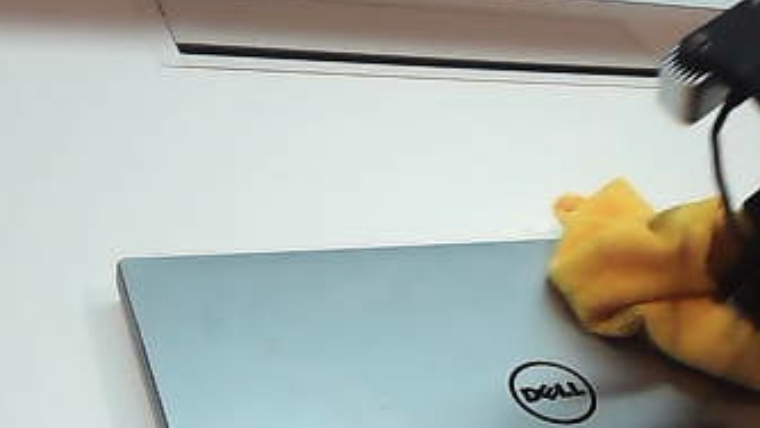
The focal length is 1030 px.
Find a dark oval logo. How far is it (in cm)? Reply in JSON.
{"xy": [549, 390], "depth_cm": 45.4}
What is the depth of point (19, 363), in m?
0.412
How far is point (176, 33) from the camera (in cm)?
64.9
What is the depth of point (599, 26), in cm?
85.0
